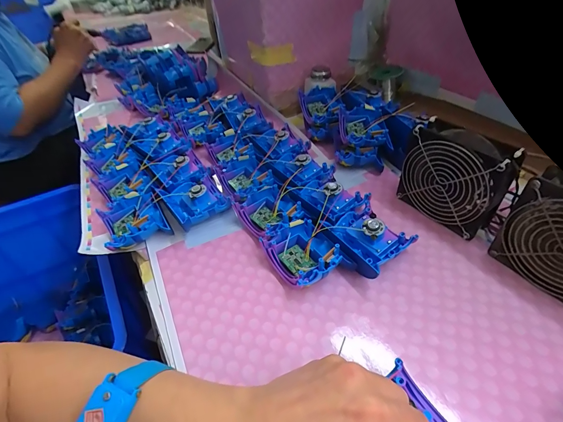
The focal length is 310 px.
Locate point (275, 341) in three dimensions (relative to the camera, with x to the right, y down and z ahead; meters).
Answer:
(-0.006, 0.134, 0.316)

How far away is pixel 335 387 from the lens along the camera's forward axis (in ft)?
0.584

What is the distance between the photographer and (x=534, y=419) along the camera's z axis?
25.5 centimetres

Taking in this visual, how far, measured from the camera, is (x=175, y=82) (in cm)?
71.5

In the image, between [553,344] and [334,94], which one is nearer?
[553,344]

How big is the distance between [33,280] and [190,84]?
0.614 m

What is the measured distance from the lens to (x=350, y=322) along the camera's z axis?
12.89 inches

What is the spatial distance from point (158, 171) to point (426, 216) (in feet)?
1.327

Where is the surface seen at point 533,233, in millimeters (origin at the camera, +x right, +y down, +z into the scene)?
(266, 24, 324)

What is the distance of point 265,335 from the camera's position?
320mm

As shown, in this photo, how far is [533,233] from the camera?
1.066 ft

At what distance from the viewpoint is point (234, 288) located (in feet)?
1.204

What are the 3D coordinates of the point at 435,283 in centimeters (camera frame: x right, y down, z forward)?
(17.8, 8.4, 35.5)

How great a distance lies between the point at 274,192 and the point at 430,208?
219mm

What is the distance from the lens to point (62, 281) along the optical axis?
0.784m

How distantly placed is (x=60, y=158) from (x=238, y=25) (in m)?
0.787

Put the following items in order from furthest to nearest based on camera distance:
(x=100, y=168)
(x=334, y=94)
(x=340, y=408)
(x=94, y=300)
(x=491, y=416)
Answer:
(x=94, y=300), (x=334, y=94), (x=100, y=168), (x=491, y=416), (x=340, y=408)

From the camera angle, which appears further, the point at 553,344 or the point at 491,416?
the point at 553,344

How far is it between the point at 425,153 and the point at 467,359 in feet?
0.775

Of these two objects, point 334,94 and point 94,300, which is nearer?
point 334,94

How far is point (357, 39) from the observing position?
2.168 feet

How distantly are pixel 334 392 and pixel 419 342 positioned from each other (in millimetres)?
174

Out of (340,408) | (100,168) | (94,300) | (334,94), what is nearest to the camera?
(340,408)
